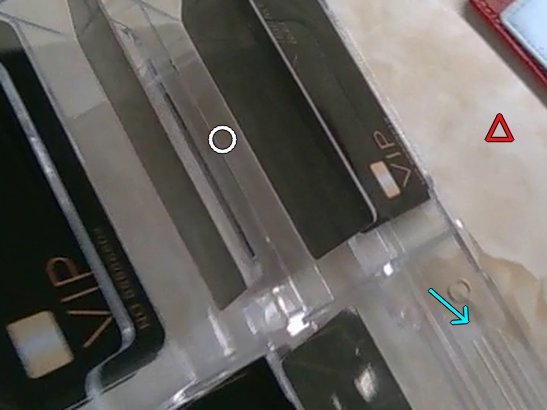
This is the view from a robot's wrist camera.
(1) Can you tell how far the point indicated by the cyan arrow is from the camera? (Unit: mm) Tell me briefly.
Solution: Roughly 188 mm from the viewpoint.
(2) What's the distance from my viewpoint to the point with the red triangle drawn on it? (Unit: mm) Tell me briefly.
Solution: The camera is 188 mm from the point with the red triangle drawn on it.
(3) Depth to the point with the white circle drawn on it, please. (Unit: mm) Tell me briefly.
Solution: Close to 195 mm.
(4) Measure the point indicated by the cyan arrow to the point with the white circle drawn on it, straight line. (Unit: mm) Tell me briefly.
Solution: 98 mm
